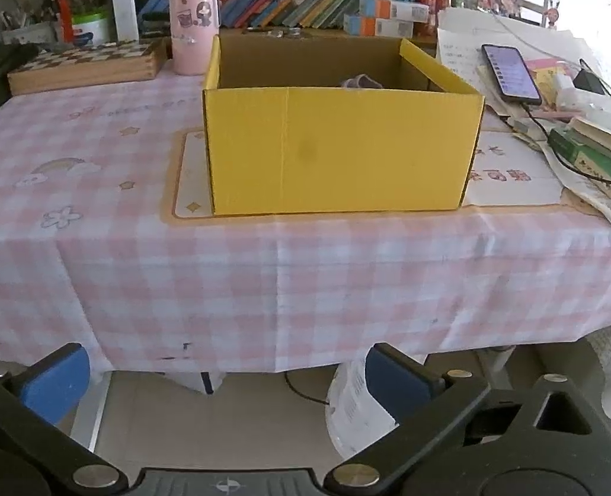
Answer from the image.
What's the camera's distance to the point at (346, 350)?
18.8in

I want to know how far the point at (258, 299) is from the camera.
16.1in

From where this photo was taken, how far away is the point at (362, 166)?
14.6in

